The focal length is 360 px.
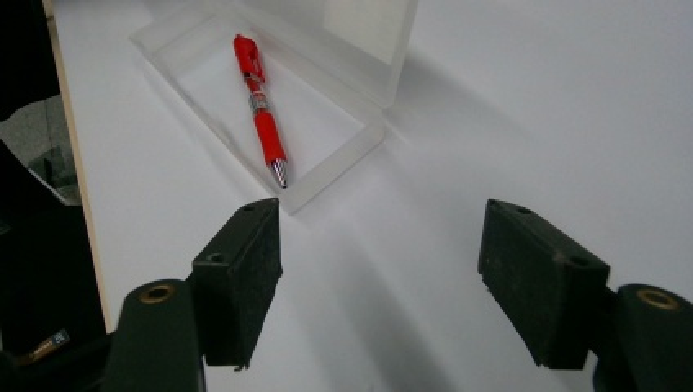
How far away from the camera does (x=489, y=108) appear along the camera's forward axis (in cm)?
19.6

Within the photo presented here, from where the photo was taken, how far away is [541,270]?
0.239ft

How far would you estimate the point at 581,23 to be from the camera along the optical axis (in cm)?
21.6

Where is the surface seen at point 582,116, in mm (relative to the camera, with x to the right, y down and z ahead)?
(122, -41, 182)

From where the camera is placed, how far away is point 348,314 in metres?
0.153

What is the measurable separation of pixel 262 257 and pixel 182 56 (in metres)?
0.256

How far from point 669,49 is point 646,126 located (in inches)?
2.33

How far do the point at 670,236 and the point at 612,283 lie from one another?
0.111ft

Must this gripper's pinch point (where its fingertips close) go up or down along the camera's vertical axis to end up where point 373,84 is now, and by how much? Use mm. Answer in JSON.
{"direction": "up", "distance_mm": 67}

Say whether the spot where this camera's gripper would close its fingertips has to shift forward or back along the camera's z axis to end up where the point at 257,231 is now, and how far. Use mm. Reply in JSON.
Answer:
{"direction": "back", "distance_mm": 31}

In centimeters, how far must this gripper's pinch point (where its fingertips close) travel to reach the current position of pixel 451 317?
6.4

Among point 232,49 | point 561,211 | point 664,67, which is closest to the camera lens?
point 561,211

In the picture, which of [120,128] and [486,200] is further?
[120,128]

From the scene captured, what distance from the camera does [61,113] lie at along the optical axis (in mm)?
1521

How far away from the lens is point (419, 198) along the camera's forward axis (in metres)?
0.175

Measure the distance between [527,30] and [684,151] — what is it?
0.111 meters

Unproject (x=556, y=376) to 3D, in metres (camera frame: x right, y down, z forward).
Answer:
(0.071, 0.061, 0.119)

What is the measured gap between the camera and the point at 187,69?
268mm

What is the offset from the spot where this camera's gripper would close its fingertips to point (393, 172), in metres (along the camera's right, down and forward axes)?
(0.016, -0.019, 0.074)

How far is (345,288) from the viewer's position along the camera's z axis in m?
0.159

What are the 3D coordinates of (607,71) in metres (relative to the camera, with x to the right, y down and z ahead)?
(0.144, -0.069, 0.194)

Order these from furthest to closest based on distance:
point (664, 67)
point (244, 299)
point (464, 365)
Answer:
1. point (664, 67)
2. point (464, 365)
3. point (244, 299)

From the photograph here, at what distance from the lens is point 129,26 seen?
32.0cm

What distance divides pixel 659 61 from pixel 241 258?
0.241 m

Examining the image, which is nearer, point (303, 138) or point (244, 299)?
point (244, 299)

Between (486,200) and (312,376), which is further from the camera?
(486,200)

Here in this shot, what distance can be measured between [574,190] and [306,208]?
12.8cm
